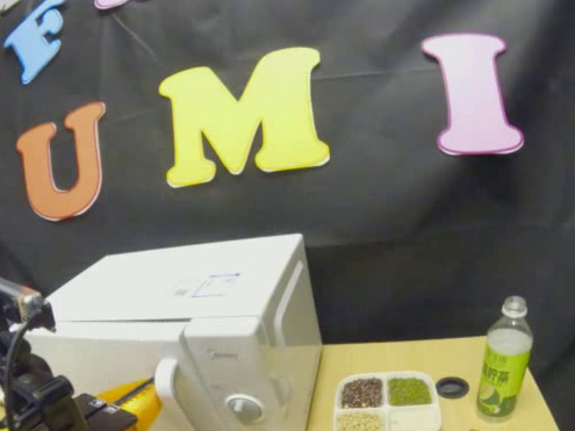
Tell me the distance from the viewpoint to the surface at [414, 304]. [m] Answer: 0.755 m
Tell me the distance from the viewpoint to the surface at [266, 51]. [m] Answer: 0.738 m
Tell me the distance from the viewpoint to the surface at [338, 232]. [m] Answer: 0.767 m
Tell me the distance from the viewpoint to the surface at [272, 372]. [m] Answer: 0.374 m
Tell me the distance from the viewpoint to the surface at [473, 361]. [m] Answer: 0.550 m
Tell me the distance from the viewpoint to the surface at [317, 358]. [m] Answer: 0.602 m
